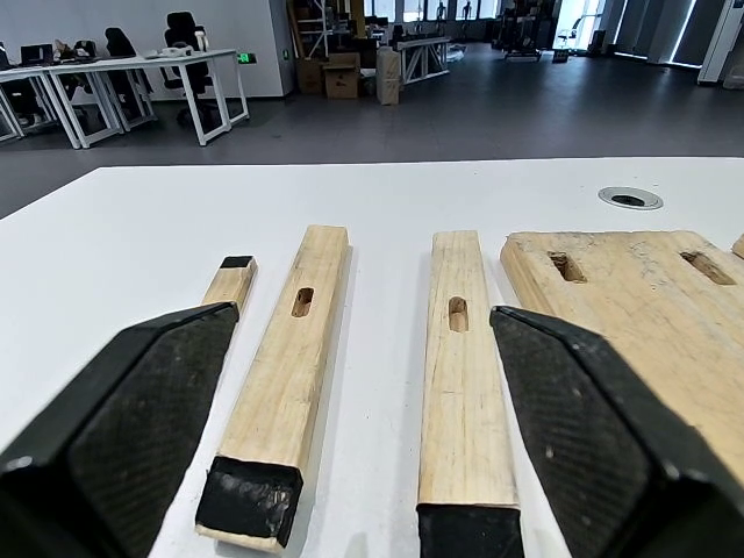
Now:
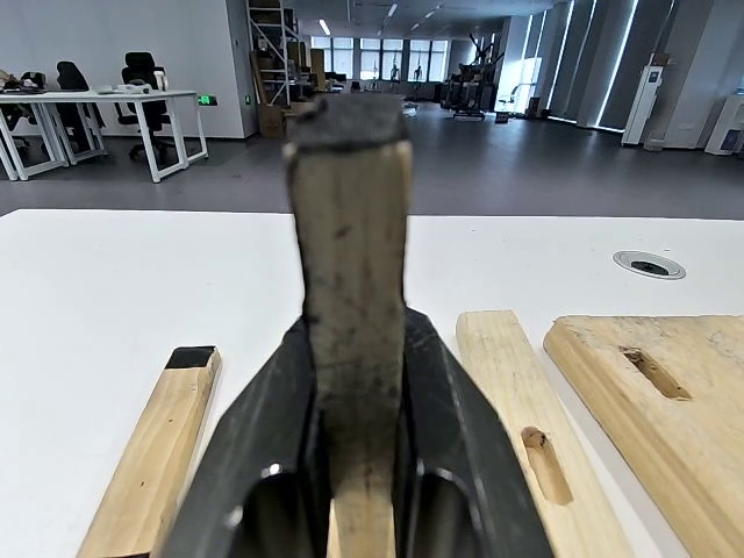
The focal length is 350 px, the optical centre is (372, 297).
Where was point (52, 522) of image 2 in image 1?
hidden
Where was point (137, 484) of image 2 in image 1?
hidden
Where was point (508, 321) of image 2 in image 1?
[467, 235]
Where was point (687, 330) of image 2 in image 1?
[612, 240]
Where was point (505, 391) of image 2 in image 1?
[447, 278]
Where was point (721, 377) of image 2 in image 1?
[621, 270]
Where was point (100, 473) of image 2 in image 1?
hidden
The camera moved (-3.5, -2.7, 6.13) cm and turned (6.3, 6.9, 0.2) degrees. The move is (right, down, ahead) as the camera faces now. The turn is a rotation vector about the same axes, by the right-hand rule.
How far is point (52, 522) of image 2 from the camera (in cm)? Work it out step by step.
In image 1: hidden, so can't triangulate
Depth ≈ 12.0 cm
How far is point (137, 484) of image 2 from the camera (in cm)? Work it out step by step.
In image 1: hidden, so can't triangulate
Depth ≈ 11.9 cm
